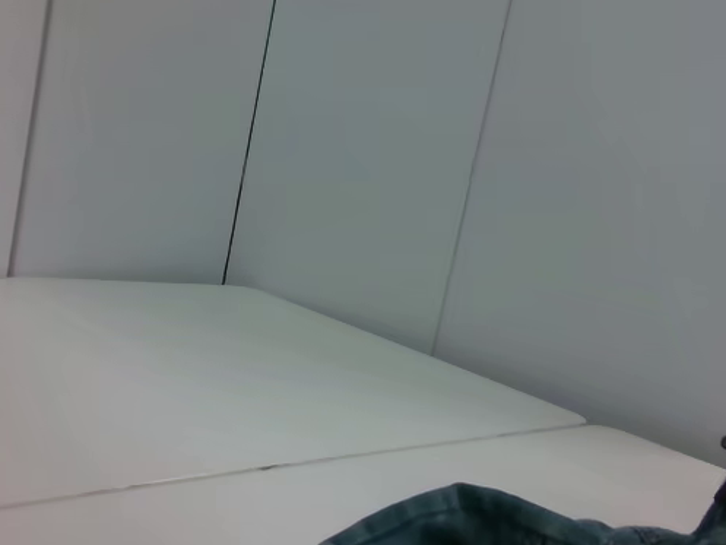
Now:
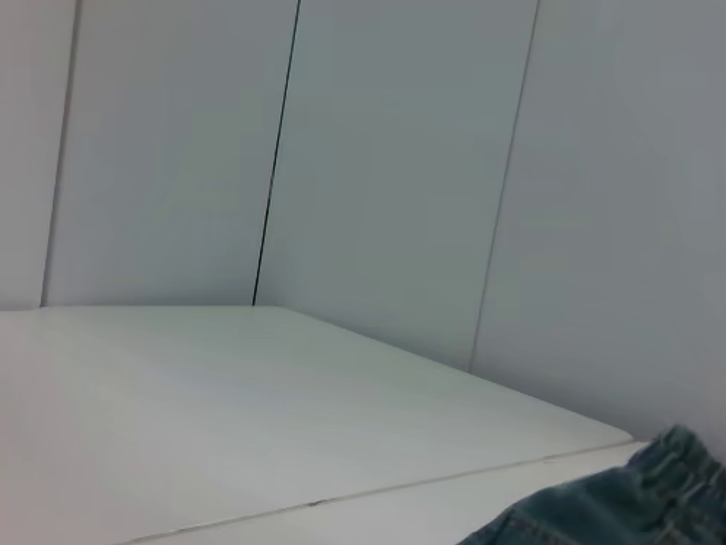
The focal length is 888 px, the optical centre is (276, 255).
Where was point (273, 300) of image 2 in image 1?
[243, 280]
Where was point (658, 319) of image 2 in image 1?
[615, 307]
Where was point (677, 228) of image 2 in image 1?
[636, 219]
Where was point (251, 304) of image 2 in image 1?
[221, 283]
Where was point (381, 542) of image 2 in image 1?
[330, 505]
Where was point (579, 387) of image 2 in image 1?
[536, 373]
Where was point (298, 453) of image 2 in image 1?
[255, 422]
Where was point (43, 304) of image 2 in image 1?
[10, 274]
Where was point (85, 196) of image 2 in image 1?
[56, 169]
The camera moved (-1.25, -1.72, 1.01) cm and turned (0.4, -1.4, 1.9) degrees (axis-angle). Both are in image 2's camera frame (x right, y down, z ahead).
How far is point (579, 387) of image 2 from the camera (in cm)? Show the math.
Match in image 1: (536, 373)
Lens distortion: small
Without the rotation = (536, 373) rotated by (-0.4, 1.4, -1.9) degrees = (564, 371)
Parallax in y = 371 − 387 = -16 px
Pixels from centre = 371 − 255 = 116 px
Depth = (focal length × move down − pixels from centre × move ahead) ÷ parallax = (888 × (-1.72) − 116 × 1.01) ÷ (-16) = (-1527.36 − 117.16) ÷ (-16) = -1644.52 ÷ (-16) = 102.8 cm
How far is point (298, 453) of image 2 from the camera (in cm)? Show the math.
Match in image 1: (255, 422)
Lens distortion: small
Without the rotation = (255, 422) rotated by (-0.4, 1.4, -1.9) degrees = (282, 429)
Parallax in y = 429 − 453 = -24 px
Pixels from centre = 429 − 255 = 174 px
Depth = (focal length × move down − pixels from centre × move ahead) ÷ parallax = (888 × (-1.72) − 174 × 1.01) ÷ (-24) = (-1527.36 − 175.74) ÷ (-24) = -1703.1 ÷ (-24) = 71.0 cm
